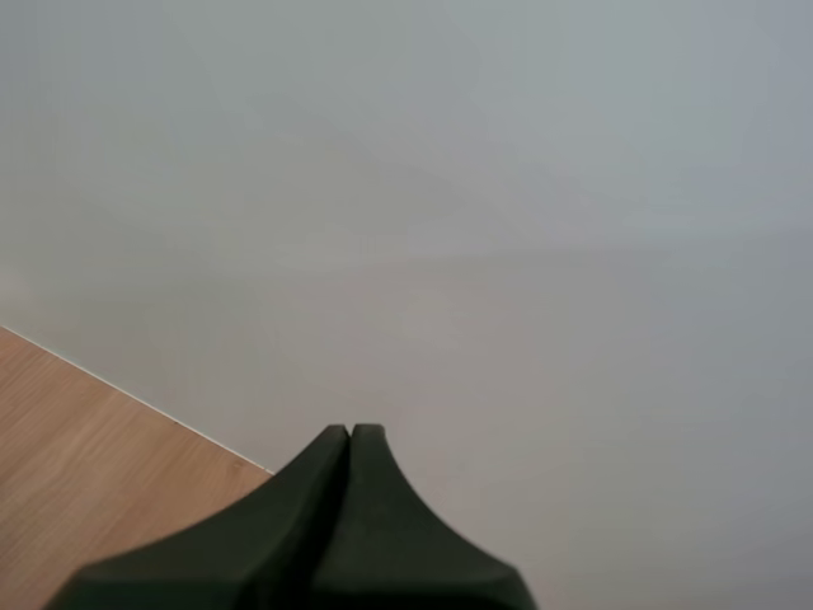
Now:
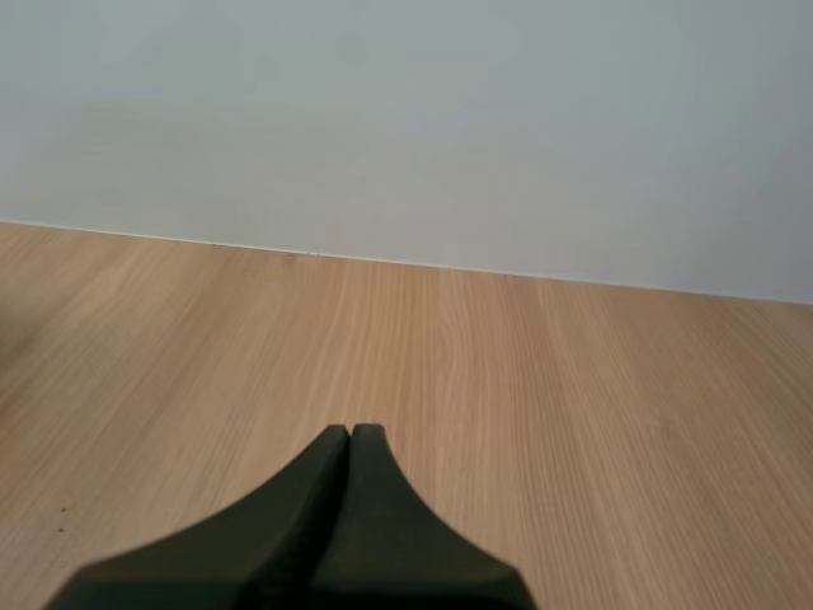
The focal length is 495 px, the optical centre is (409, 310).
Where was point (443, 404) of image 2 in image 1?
out of view
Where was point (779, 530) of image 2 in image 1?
out of view
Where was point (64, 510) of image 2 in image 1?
out of view
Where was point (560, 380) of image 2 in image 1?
out of view
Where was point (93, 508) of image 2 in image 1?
out of view
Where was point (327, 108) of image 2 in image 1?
[306, 394]
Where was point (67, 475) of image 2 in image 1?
out of view
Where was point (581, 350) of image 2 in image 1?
out of view
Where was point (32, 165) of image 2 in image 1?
[35, 305]
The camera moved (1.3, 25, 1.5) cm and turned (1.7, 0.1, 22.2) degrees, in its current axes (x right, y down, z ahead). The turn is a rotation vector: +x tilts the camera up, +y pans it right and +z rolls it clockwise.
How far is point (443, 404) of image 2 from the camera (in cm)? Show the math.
In image 1: out of view, so can't triangulate
Estimated depth ≈ 30.2 cm
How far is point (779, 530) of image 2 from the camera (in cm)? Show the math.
In image 1: out of view, so can't triangulate
Estimated depth ≈ 25.2 cm
